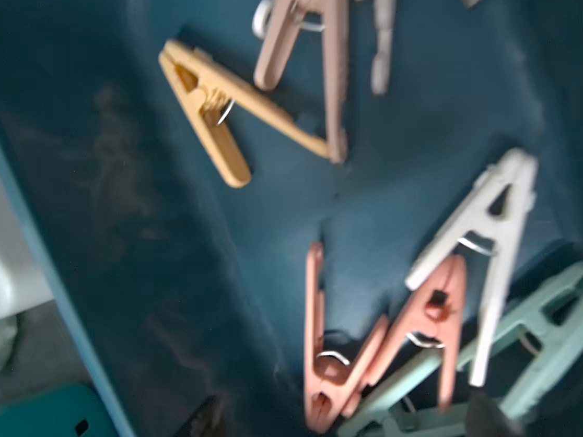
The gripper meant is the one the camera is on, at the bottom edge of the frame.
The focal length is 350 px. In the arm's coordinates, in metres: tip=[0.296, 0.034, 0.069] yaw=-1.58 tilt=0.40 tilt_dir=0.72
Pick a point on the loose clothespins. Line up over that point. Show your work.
Loose clothespins: at (366, 361)
Spot straight below the gripper: (371, 331)
Error right in the image ≈ -0.002 m
Error up in the image ≈ -0.011 m
Image right, in the arm's axes = (cos(yaw), sin(yaw)) = (cos(-1.58), sin(-1.58)) = (-0.009, -1.000)
Image up, in the arm's axes = (-sin(yaw), cos(yaw)) = (1.000, -0.009)
Move = error right × image right + error up × image up = -0.002 × (-0.009, -1.000) + (-0.011) × (1.000, -0.009) = (-0.011, 0.002) m
Goal = tip + move = (0.296, 0.034) + (-0.011, 0.002) = (0.285, 0.036) m
Distance to move = √((-0.011)² + 0.002²) = 0.011 m
Lined up already (within 0.02 m)? 0.011 < 0.02, so yes
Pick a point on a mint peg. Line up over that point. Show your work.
Mint peg: at (573, 307)
Spot straight below the gripper: (371, 331)
Error right in the image ≈ 0.068 m
Error up in the image ≈ 0.019 m
Image right, in the arm's axes = (cos(yaw), sin(yaw)) = (cos(-1.58), sin(-1.58)) = (-0.009, -1.000)
Image up, in the arm's axes = (-sin(yaw), cos(yaw)) = (1.000, -0.009)
Move = error right × image right + error up × image up = 0.068 × (-0.009, -1.000) + 0.019 × (1.000, -0.009) = (0.018, -0.068) m
Goal = tip + move = (0.296, 0.034) + (0.018, -0.068) = (0.314, -0.034) m
Distance to move = √(0.018² + (-0.068)²) = 0.070 m
Lined up already (within 0.02 m)? 0.070 ≥ 0.02, so no
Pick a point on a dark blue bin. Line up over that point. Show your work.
Dark blue bin: at (63, 236)
Spot straight below the gripper: (371, 331)
Error right in the image ≈ -0.086 m
Error up in the image ≈ 0.041 m
Image right, in the arm's axes = (cos(yaw), sin(yaw)) = (cos(-1.58), sin(-1.58)) = (-0.009, -1.000)
Image up, in the arm's axes = (-sin(yaw), cos(yaw)) = (1.000, -0.009)
Move = error right × image right + error up × image up = -0.086 × (-0.009, -1.000) + 0.041 × (1.000, -0.009) = (0.042, 0.086) m
Goal = tip + move = (0.296, 0.034) + (0.042, 0.086) = (0.338, 0.120) m
Distance to move = √(0.042² + 0.086²) = 0.096 m
Lined up already (within 0.02 m)? 0.096 ≥ 0.02, so no
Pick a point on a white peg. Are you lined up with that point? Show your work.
White peg: at (491, 236)
Spot straight below the gripper: (371, 331)
Error right in the image ≈ 0.041 m
Error up in the image ≈ 0.040 m
Image right, in the arm's axes = (cos(yaw), sin(yaw)) = (cos(-1.58), sin(-1.58)) = (-0.009, -1.000)
Image up, in the arm's axes = (-sin(yaw), cos(yaw)) = (1.000, -0.009)
Move = error right × image right + error up × image up = 0.041 × (-0.009, -1.000) + 0.040 × (1.000, -0.009) = (0.040, -0.041) m
Goal = tip + move = (0.296, 0.034) + (0.040, -0.041) = (0.336, -0.007) m
Distance to move = √(0.040² + (-0.041)²) = 0.057 m
Lined up (within 0.02 m)? 0.057 ≥ 0.02, so no
